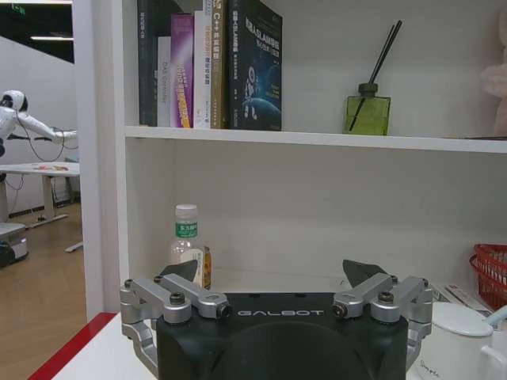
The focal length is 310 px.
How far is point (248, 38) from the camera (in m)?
0.56
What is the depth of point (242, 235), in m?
0.79
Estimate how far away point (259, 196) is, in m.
0.77
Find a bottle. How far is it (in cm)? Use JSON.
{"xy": [367, 115], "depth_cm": 67.1}
